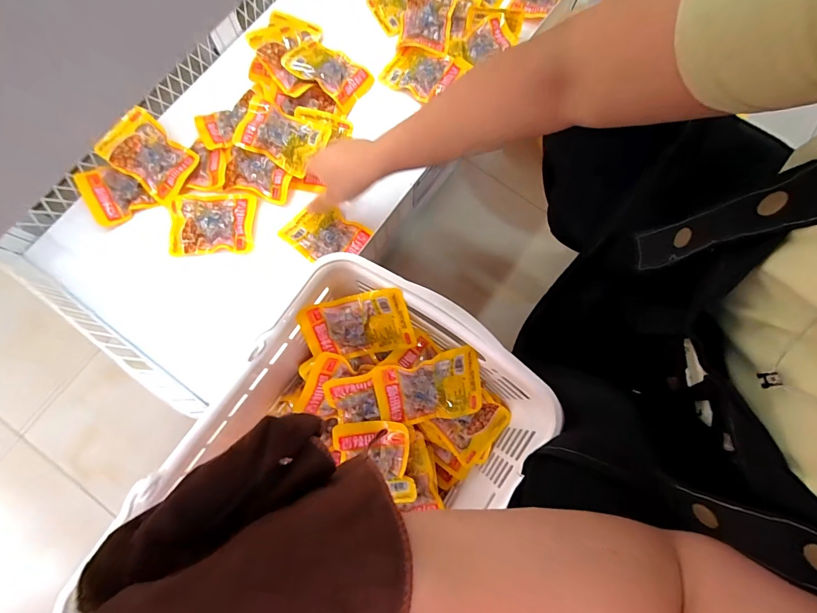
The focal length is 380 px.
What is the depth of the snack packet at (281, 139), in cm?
53.8
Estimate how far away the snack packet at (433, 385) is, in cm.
43.2
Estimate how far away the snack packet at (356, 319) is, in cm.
43.8
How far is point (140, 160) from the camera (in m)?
0.530
